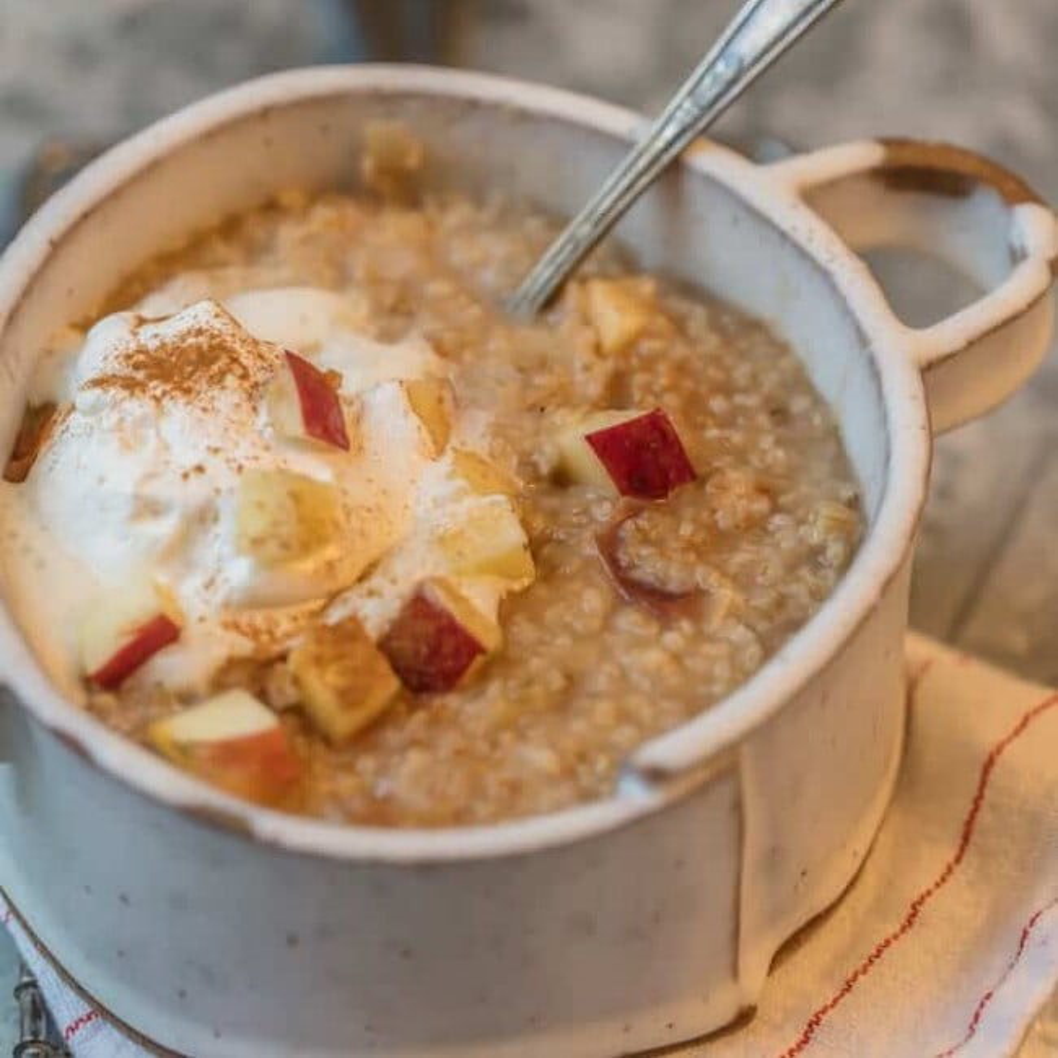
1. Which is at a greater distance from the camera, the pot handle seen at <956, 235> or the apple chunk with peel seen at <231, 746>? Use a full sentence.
In terms of distance to the camera, between the pot handle seen at <956, 235> and the apple chunk with peel seen at <231, 746> the larger belongs to the pot handle.
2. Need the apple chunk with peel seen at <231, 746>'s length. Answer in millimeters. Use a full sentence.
The longest visible dimension of the apple chunk with peel seen at <231, 746> is 18mm.
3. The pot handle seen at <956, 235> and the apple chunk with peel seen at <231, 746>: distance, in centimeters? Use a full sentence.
In the real scene, the pot handle seen at <956, 235> and the apple chunk with peel seen at <231, 746> are separated by 13.4cm, point to point.
